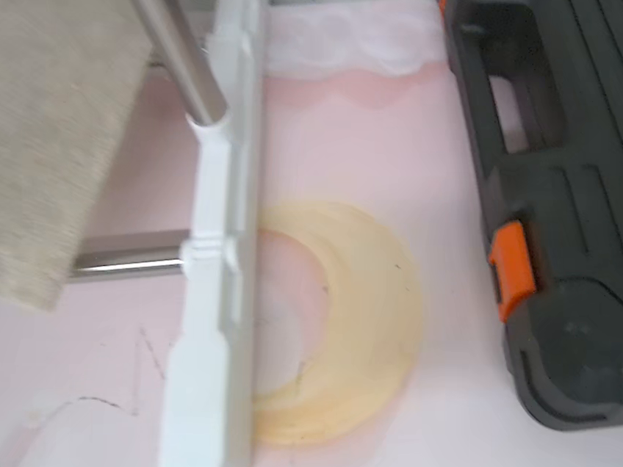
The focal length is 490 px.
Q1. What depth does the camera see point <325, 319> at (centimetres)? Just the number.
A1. 30.5

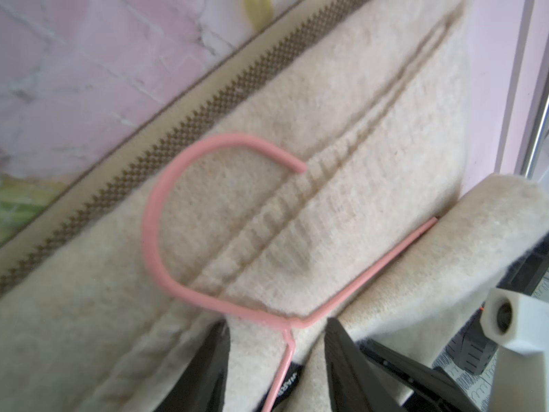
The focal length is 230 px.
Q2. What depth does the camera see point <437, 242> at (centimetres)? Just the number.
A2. 14.5

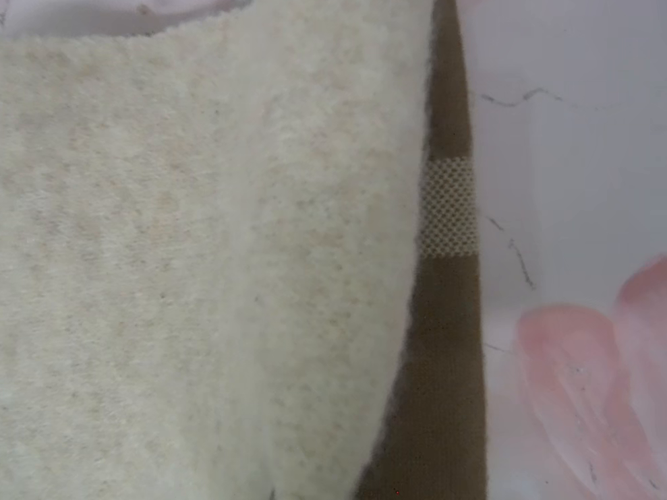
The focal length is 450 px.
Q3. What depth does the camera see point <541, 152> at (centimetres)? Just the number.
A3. 17.4

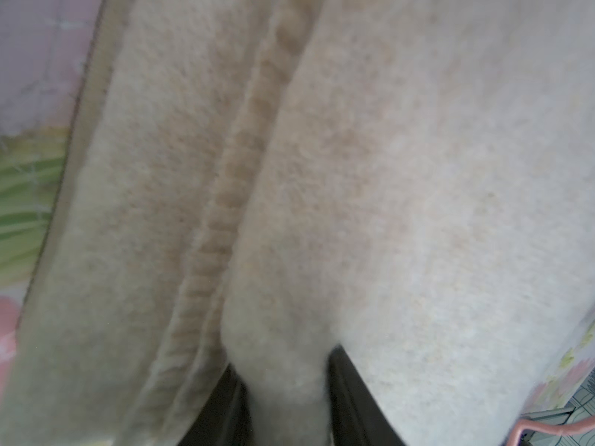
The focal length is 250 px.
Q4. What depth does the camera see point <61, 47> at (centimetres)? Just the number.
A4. 6.6

